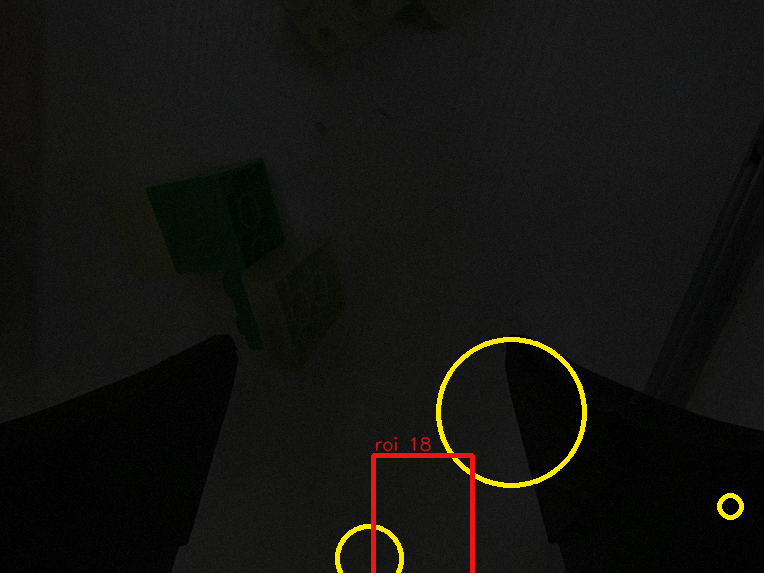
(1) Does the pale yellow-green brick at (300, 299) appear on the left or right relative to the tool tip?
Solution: left
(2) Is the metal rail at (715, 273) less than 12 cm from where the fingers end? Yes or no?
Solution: no
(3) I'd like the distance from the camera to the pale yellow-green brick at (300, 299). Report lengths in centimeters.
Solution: 15.7 cm
